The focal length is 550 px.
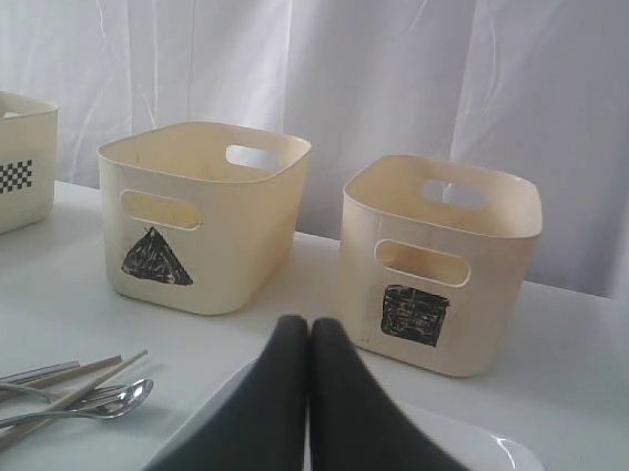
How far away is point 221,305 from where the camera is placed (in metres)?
0.555

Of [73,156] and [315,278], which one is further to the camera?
[73,156]

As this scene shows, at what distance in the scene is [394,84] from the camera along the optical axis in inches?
29.07

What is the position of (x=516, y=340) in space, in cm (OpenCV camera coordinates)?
(21.2, 11.0, 58.8)

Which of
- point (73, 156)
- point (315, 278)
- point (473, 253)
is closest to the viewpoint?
point (473, 253)

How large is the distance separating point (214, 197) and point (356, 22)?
1.224ft

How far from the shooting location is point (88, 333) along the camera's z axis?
0.517m

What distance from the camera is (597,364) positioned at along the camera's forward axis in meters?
0.562

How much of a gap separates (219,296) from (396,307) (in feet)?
0.576

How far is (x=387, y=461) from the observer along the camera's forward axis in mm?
68

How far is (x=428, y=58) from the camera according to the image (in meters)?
0.714

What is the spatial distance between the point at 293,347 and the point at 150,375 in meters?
0.406

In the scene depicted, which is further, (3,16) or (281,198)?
(3,16)

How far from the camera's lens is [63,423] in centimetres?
41.0

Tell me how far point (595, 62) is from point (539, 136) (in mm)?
109

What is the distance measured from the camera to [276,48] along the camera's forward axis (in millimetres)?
766

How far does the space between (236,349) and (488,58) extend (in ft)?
1.580

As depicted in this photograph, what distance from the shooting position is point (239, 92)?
2.658 ft

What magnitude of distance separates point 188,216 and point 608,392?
0.423 m

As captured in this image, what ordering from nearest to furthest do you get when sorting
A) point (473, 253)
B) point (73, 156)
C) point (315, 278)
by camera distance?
point (473, 253) → point (315, 278) → point (73, 156)

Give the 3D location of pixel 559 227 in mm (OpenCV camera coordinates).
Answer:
(341, -11, 770)

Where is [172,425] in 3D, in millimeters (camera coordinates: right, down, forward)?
(-107, 142, 421)

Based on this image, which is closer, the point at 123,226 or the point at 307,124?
the point at 123,226
